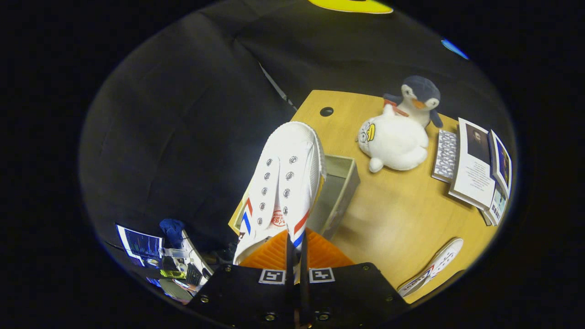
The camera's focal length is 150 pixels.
How much distance separates the camera from the white canvas shoe seen at (281, 183)? Give it in inches.
The distance from the camera to the white canvas shoe seen at (281, 183) is 5.5 inches.
From the wooden table seen at (393, 205), how far is the spot at (379, 242)? Give it in inches.
Taking depth into account, the wooden table seen at (393, 205) and the spot at (379, 242) are 4.5 inches apart.
Compute the depth of the spot at (237, 155) in camera coordinates. Give it in inches.
Seen from the camera, the spot at (237, 155) lies at a depth of 33.7 inches.
Between the white canvas shoe seen at (281, 183) and the white plush toy seen at (394, 142), what's the distance? Give it in inches.
The actual distance between the white canvas shoe seen at (281, 183) and the white plush toy seen at (394, 142) is close to 11.6 inches.
depth of the white plush toy seen at (394, 142)
Give it in inches.
The white plush toy seen at (394, 142) has a depth from the camera of 11.4 inches.
Under 7 inches from the camera, the spot at (282, 215)? Return a boolean.
True
distance from camera to the wooden table seen at (393, 205)? Give it in inches.
From the viewpoint of this photo, the wooden table seen at (393, 205) is 12.8 inches away.
